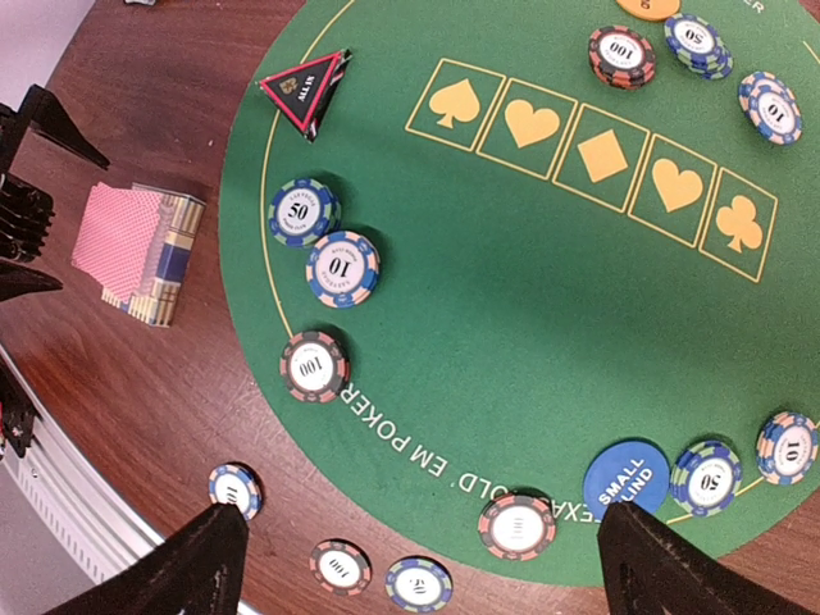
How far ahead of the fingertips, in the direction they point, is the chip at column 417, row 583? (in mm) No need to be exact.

73

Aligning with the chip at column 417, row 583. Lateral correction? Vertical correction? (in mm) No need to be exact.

left: 2, down: 150

